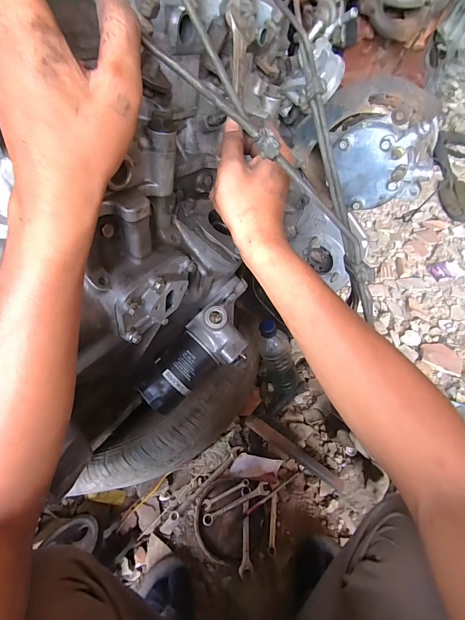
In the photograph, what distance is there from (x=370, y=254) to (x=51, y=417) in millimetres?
1027

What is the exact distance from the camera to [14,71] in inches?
5.93

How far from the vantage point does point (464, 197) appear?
116.1cm

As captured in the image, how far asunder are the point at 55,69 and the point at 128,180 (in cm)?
14.8

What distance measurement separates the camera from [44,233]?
18.1cm

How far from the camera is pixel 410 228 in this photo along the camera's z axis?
1081 mm

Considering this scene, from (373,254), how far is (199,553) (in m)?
0.94

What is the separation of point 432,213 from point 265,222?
3.726 feet

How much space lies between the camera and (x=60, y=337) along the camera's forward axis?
0.686 ft

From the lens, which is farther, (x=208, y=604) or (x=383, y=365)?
(x=208, y=604)

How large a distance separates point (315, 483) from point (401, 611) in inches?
16.47

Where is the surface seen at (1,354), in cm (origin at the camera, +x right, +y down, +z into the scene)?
(-15.0, 2.9, 19.7)

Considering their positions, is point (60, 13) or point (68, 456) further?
point (68, 456)

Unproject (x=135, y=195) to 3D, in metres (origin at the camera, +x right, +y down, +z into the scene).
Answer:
(-0.097, -0.115, 0.305)

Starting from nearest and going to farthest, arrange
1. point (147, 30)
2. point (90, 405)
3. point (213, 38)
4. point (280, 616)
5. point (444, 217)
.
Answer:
point (147, 30) → point (213, 38) → point (90, 405) → point (280, 616) → point (444, 217)

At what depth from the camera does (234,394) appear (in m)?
0.60

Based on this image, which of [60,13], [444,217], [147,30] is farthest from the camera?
[444,217]

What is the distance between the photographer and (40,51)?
0.484ft

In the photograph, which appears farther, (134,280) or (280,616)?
(280,616)

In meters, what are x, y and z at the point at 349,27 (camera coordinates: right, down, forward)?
(0.374, -0.905, 0.976)

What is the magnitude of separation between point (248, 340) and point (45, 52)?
54.8 cm

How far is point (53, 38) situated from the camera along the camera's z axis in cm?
15.0

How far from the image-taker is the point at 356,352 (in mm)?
251
